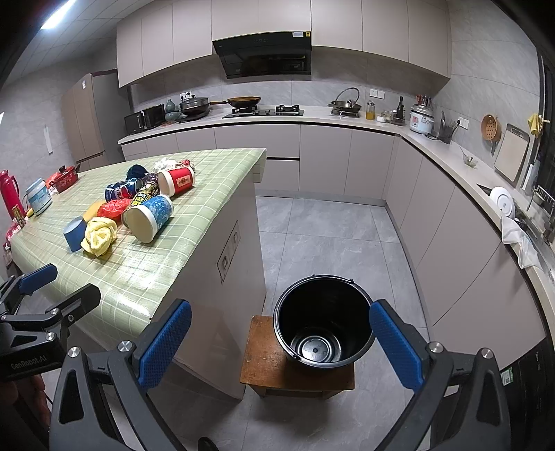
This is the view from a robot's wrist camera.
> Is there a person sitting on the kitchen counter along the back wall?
No, nobody is there.
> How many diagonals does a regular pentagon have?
A regular pentagon has five diagonals.
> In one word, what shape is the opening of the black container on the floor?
Round
> what's the real distance the surface at (288, 216) to the black bucket located at (323, 319)
In inches, please.
52.5 in
> What distance is the stool located at (271, 368) from the camera at, in inches?
22.4 in
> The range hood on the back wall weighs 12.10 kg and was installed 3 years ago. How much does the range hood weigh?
12.10 kg
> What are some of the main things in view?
Cabinets, counters, cans, a stove, pans, a bucket, robot grippers
